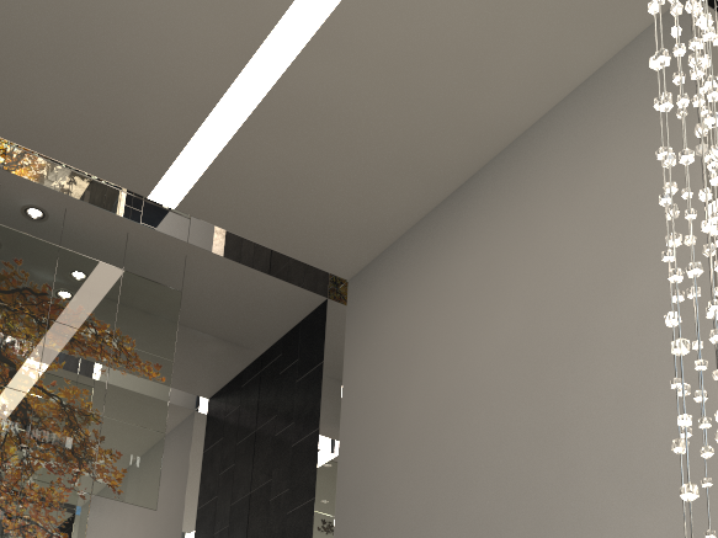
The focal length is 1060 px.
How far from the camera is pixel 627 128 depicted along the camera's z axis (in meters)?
5.98

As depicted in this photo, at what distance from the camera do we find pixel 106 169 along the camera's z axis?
7312 millimetres

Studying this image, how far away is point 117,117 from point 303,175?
121 cm

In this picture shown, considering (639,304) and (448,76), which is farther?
(448,76)

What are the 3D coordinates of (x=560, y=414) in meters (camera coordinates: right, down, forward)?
(1.05, 0.74, 5.54)

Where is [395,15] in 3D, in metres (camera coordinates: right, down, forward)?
(0.20, -1.29, 6.18)

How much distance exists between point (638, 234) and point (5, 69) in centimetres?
373

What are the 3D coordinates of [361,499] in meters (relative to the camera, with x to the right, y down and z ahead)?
(0.02, 1.50, 6.94)

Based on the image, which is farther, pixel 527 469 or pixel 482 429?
pixel 482 429

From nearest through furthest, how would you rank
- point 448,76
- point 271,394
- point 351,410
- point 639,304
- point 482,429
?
1. point 639,304
2. point 482,429
3. point 448,76
4. point 351,410
5. point 271,394

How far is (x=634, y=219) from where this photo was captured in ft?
18.5

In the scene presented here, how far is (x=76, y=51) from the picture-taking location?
6.49 meters

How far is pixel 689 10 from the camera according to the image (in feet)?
11.9

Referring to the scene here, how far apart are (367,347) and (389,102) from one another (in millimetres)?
1737

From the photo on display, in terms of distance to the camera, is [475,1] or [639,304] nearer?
[639,304]

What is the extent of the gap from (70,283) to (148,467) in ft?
4.44

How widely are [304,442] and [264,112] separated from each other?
245 cm

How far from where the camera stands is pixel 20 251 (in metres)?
7.30

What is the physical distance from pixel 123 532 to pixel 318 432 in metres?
1.63

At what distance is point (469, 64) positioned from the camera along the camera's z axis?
21.1 ft

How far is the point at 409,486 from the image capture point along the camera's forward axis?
650 cm

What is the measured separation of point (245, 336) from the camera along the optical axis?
29.4ft

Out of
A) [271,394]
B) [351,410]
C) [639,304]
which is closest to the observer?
[639,304]
